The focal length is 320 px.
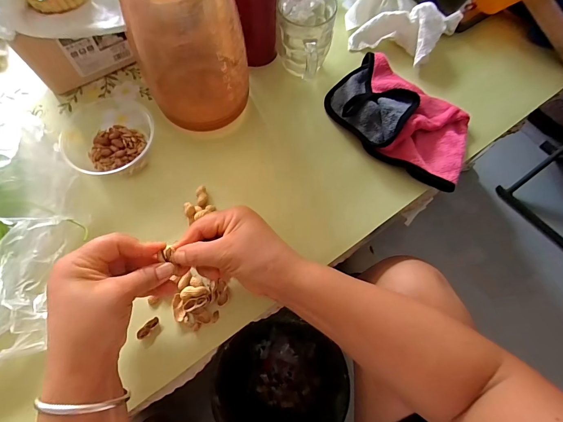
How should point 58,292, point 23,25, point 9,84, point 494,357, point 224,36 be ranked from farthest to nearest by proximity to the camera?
point 9,84
point 23,25
point 224,36
point 494,357
point 58,292

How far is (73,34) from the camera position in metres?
0.373

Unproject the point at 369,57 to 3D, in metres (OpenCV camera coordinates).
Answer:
(0.124, -0.218, 0.455)

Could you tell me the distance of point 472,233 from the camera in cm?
118.9

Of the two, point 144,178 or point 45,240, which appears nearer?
point 45,240

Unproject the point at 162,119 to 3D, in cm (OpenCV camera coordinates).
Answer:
(-15.7, -12.2, 42.5)

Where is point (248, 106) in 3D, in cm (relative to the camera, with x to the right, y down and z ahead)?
(-4.7, -15.0, 45.6)

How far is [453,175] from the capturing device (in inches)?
16.00

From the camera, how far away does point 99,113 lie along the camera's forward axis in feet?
1.459

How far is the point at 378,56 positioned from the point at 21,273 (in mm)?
514

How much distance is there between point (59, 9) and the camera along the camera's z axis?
0.369 m

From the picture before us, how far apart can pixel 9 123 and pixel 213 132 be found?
233mm

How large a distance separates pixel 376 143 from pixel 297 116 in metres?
0.115

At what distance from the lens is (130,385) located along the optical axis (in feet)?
1.038

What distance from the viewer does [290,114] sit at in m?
0.449

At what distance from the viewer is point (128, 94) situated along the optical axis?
0.458 m

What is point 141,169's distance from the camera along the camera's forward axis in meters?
0.408

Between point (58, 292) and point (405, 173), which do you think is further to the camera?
point (405, 173)

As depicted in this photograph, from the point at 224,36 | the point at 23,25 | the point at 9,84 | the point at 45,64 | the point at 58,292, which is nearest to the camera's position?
the point at 58,292

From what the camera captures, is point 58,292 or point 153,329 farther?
point 153,329

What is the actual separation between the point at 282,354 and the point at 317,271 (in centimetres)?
41.3

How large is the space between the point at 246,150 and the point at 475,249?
3.642ft

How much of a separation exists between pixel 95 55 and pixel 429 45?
46.9cm
